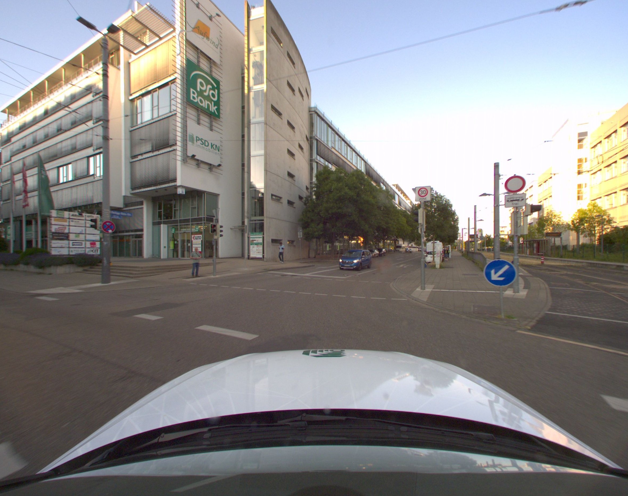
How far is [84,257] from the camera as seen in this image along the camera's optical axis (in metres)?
18.3

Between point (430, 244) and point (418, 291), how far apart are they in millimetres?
24206

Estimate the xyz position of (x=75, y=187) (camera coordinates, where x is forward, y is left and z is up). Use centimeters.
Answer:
(3363, 3013, 753)

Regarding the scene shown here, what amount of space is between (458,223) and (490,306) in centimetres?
3316

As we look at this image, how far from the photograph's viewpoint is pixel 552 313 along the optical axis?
592 cm

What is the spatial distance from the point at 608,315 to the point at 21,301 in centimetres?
1701

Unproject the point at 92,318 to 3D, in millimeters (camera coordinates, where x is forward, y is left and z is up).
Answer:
(6403, 5375, -1696)

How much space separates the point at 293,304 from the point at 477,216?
97.9 feet

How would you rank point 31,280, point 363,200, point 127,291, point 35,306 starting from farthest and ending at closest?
point 363,200 → point 31,280 → point 127,291 → point 35,306

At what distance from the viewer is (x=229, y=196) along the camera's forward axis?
1071 inches

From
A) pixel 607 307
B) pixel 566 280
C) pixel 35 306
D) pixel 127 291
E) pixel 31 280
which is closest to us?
pixel 607 307

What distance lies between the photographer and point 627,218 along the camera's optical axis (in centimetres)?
3585

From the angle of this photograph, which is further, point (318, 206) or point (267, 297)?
point (318, 206)

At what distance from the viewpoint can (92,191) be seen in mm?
31466

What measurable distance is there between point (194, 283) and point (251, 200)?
14.2 meters

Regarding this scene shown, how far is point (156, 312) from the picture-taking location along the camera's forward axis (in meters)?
7.03

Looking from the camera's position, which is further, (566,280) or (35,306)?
(566,280)

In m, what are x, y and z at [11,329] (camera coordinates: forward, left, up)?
(5.58, 6.35, -1.69)

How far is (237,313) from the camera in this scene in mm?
6645

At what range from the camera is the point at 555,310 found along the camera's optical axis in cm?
629

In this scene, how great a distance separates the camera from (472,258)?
107ft

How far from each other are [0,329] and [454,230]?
39567 millimetres

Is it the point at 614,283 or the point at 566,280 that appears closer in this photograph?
the point at 614,283
